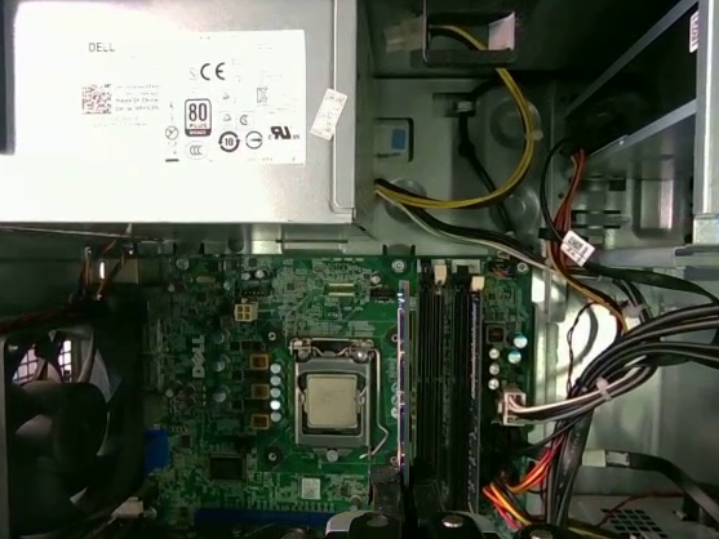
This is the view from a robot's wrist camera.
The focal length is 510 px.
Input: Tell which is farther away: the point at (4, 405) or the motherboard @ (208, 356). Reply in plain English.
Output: Looking at the point at (4, 405) and the motherboard @ (208, 356), the one further back is the motherboard @ (208, 356).
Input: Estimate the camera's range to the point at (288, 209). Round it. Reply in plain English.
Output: The photo places the point at (288, 209) at a depth of 7 inches.
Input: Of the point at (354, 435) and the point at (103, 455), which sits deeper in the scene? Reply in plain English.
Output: Comparing how far the point at (354, 435) and the point at (103, 455) are from the camera, the farther is the point at (354, 435).
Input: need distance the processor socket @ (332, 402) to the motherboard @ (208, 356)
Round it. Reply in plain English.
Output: The 3D distance between the processor socket @ (332, 402) and the motherboard @ (208, 356) comes to 3 inches.
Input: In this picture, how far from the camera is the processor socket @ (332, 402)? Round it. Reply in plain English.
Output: The distance between the lens and the processor socket @ (332, 402) is 12 inches.
